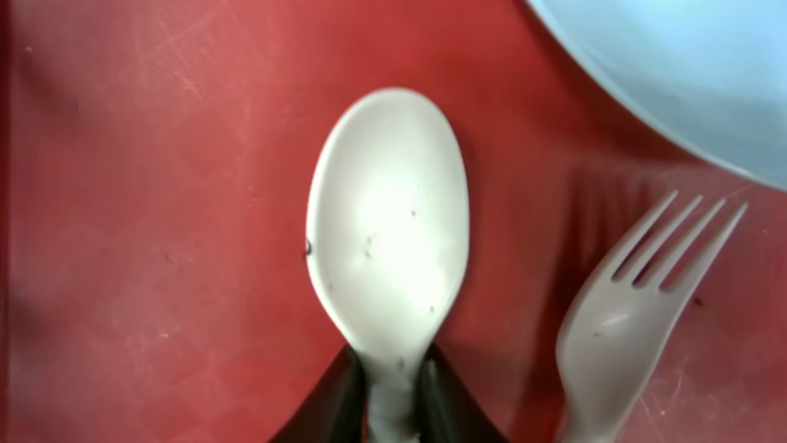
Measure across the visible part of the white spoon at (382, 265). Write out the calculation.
Actual size ≈ 3.4 cm
Opposite edges: (308, 265), (465, 265)
Size in pixels = 465 - 308 = 157 px
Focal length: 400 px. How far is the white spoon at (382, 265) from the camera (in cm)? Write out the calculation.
Distance from the camera = focal length * actual size / size in pixels = 400 * 3.4 / 157 = 8.7 cm
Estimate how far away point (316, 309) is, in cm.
9.4
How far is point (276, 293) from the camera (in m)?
0.093
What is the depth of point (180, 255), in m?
0.089
